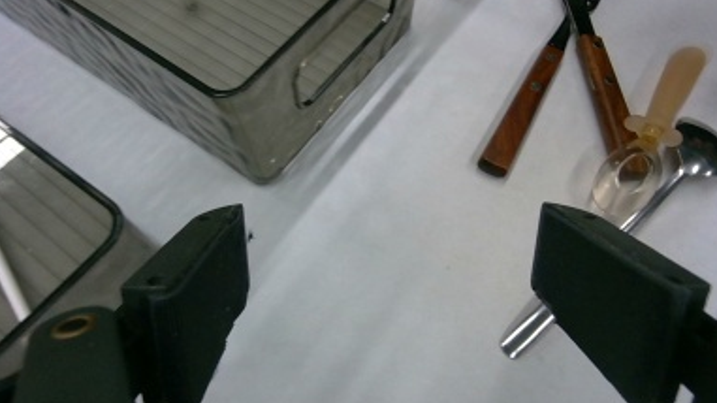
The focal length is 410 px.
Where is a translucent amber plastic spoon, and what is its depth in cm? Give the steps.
Position in the image: (629, 174)
Edges: (627, 119), (676, 145)
Size in the image = sqrt((676 - 627)^2 + (145 - 119)^2) = 55 px
Actual size ≈ 2.7 cm
Depth = focal length * actual size / size in the image = 410 * 2.7 / 55 = 20.1 cm
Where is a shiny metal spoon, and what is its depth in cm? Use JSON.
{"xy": [704, 153], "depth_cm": 21.8}
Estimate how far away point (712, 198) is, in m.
0.216
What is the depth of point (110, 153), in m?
0.227
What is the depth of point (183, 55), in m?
0.254
